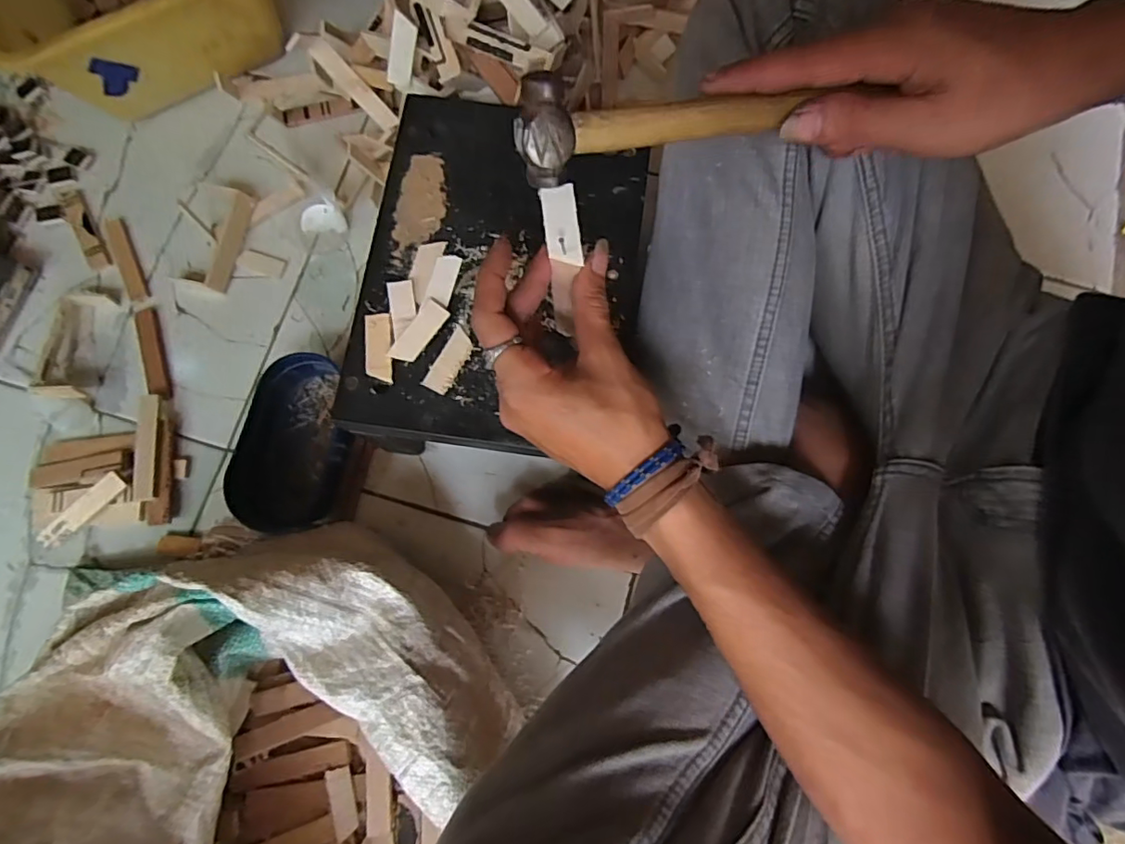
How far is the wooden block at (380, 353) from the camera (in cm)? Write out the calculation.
Opposite edges: (378, 313), (379, 381)
True size ≈ 5.0 cm
Size in pixels = √((379 - 378)² + (381 - 313)²) = 68 px
Focal length ≈ 550 px
Distance from the camera = focal length · true size / size in pixels = 550 · 5.0 / 68 = 40.4 cm
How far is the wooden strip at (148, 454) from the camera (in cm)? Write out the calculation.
Opposite edges: (150, 394), (142, 501)
True size ≈ 9.9 cm
Size in pixels = √((150 - 142)² + (501 - 394)²) = 107 px
Distance from the camera = focal length · true size / size in pixels = 550 · 9.9 / 107 = 50.9 cm
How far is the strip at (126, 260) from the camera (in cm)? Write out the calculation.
Opposite edges: (109, 218), (140, 302)
True size ≈ 9.1 cm
Size in pixels = √((140 - 109)² + (302 - 218)²) = 90 px
Distance from the camera = focal length · true size / size in pixels = 550 · 9.1 / 90 = 55.6 cm
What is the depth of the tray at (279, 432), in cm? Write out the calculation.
Opposite edges: (325, 356), (261, 533)
True size ≈ 17.1 cm
Size in pixels = √((325 - 261)² + (533 - 356)²) = 188 px
Distance from the camera = focal length · true size / size in pixels = 550 · 17.1 / 188 = 50.0 cm
